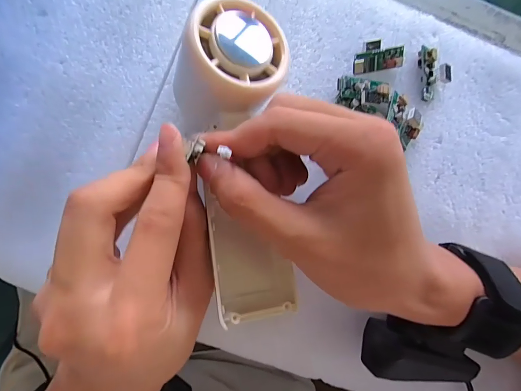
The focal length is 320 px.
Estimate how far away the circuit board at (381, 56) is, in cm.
22.4
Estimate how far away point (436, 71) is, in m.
0.23
